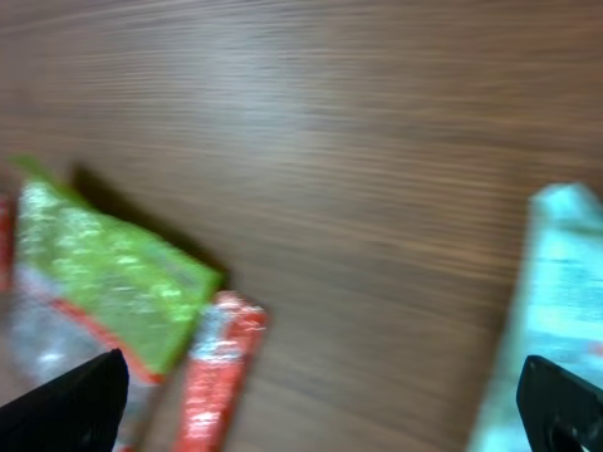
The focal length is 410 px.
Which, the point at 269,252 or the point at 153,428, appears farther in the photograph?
the point at 153,428

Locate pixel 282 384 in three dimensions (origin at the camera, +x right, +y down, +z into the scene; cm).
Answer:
(-1.0, 8.4, 21.6)

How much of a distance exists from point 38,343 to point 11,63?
0.185 m

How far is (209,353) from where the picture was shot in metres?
0.226

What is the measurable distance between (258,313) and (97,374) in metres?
0.130

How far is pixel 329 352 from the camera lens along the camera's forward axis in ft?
0.650

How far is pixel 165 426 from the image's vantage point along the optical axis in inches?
10.60

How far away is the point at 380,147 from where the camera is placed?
0.551ft

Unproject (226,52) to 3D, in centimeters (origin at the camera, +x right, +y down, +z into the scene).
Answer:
(-3.5, -8.3, 19.6)

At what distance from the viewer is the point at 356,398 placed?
196 millimetres

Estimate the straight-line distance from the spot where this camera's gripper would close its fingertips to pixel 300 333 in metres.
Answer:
0.111

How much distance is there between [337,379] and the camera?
19.9 centimetres

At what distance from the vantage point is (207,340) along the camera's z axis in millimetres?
224

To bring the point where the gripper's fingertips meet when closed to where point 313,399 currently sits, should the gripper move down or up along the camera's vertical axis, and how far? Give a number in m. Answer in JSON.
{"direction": "down", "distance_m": 0.054}

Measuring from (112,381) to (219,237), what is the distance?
13.0 centimetres

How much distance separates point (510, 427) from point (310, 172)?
0.135 meters

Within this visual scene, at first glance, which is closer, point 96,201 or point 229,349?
point 229,349

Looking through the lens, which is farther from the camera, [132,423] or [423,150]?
[132,423]

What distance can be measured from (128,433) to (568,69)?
1.007ft

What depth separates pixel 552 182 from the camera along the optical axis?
140 mm

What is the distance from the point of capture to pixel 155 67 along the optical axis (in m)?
0.218

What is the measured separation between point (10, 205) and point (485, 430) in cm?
33.9

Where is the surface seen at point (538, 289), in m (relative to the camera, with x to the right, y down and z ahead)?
(0.084, 0.022, 0.139)

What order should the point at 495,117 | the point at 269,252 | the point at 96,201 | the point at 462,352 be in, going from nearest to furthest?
the point at 495,117 → the point at 462,352 → the point at 269,252 → the point at 96,201

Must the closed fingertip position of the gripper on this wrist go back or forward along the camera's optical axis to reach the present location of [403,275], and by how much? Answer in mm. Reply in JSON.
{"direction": "forward", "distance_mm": 78}

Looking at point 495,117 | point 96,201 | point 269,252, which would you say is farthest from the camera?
point 96,201

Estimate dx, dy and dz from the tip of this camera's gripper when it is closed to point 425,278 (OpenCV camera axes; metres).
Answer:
(0.047, -0.013, 0.074)
